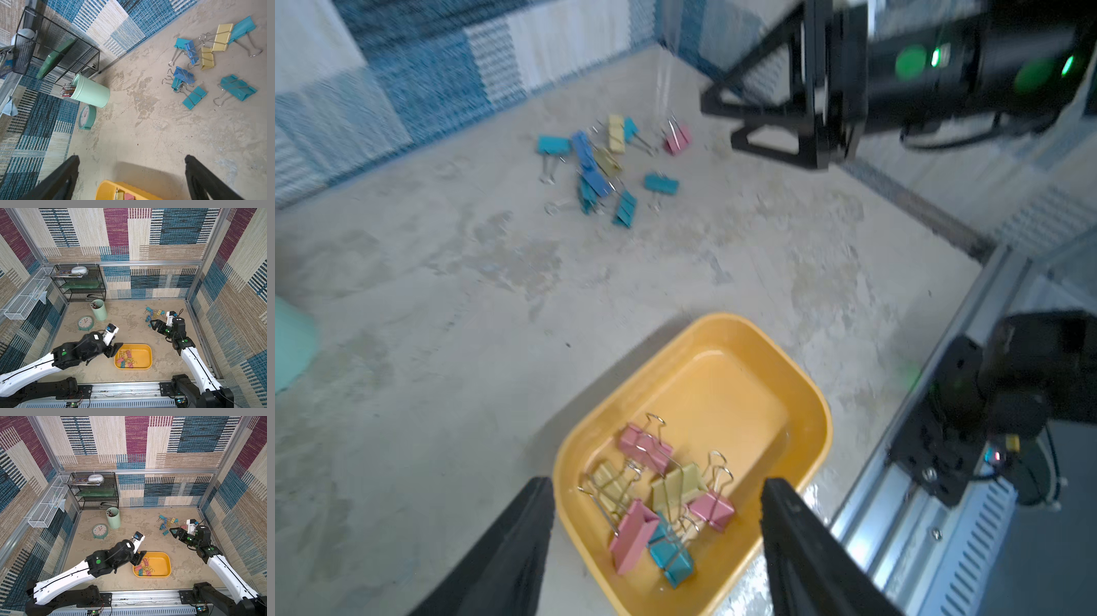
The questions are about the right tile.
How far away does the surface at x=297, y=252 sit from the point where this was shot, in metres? Approx. 0.378 m
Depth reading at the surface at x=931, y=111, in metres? Approx. 0.230 m
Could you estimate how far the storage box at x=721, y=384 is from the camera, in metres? Approx. 0.388 m
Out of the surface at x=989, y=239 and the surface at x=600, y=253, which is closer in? The surface at x=600, y=253
